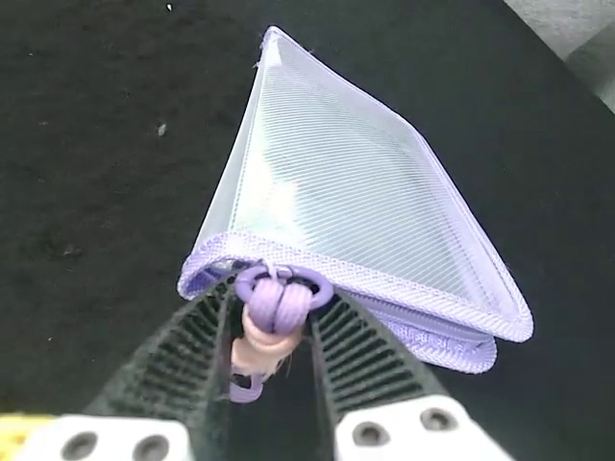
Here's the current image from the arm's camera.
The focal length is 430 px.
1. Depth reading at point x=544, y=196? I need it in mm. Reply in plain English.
That's 321 millimetres.
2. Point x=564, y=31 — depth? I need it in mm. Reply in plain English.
Approximately 393 millimetres.
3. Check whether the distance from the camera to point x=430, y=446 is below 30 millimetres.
No
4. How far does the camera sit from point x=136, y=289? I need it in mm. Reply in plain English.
It's 236 millimetres away.
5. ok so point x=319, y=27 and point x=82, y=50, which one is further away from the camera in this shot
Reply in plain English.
I think point x=319, y=27.
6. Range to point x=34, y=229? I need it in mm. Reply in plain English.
Point x=34, y=229 sits about 236 millimetres away.
